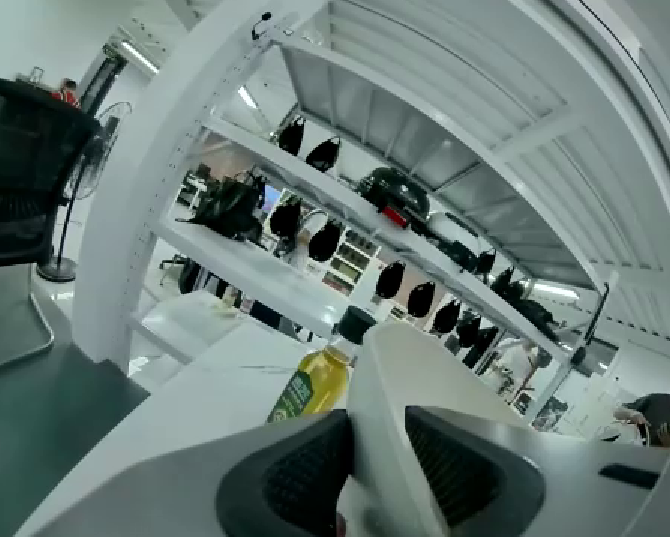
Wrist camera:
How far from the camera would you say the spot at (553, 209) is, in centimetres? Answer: 183.2
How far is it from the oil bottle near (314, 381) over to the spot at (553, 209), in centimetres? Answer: 302.6
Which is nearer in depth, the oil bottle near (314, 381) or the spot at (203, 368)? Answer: oil bottle near (314, 381)
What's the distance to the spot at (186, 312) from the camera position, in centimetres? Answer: 112.2
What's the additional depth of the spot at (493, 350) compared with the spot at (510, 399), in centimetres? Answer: 51.3
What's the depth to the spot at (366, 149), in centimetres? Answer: 131.4
